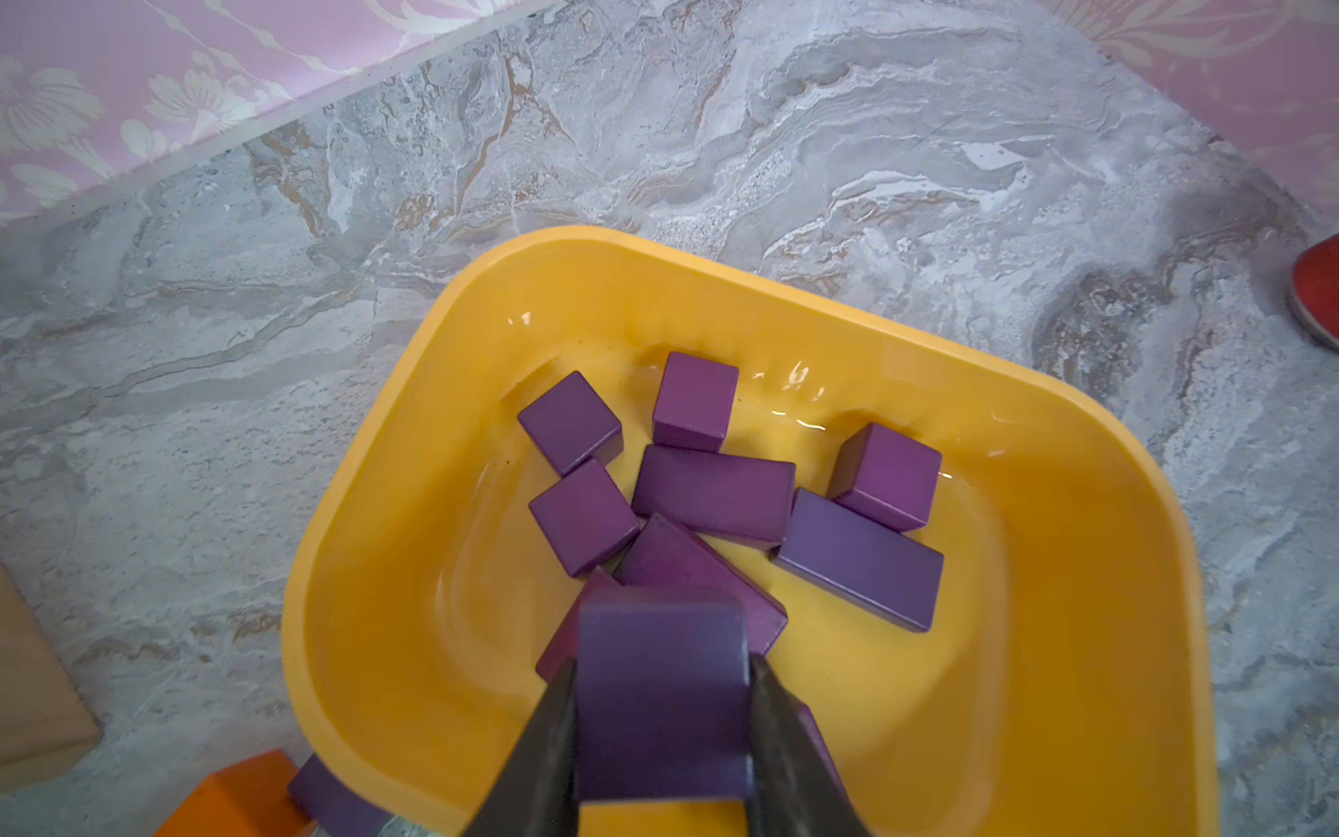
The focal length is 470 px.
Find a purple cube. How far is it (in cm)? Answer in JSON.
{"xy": [662, 669], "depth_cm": 8.3}
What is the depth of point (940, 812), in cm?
16.7
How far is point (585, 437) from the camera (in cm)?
17.5
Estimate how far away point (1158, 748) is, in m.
0.129
